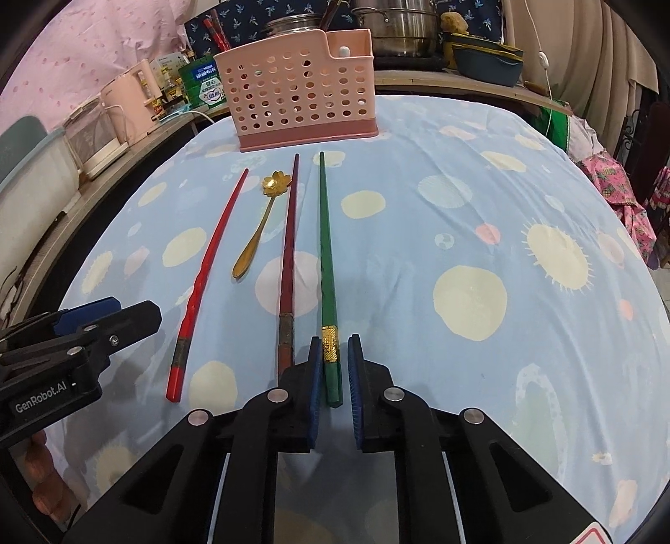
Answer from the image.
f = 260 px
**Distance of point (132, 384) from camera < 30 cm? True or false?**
true

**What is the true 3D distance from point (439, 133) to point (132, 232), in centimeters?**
39.4

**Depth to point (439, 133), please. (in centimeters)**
27.0

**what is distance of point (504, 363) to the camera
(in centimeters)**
10.6

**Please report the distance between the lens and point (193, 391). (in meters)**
0.118

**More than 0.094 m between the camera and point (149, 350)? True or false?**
true

